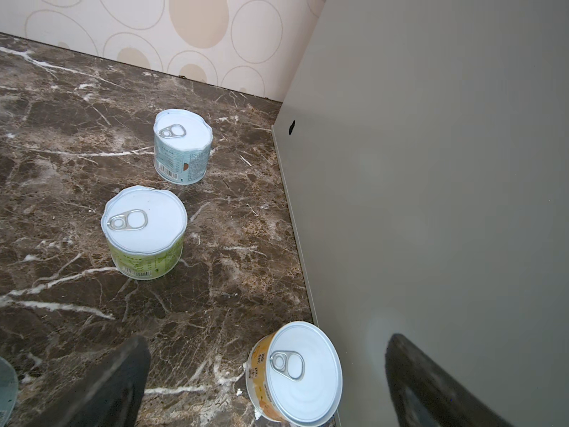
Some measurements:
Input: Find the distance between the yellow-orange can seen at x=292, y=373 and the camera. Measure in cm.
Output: 21.1
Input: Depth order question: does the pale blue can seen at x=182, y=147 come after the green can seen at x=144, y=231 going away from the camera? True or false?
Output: true
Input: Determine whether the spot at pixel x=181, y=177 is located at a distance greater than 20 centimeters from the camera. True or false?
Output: true
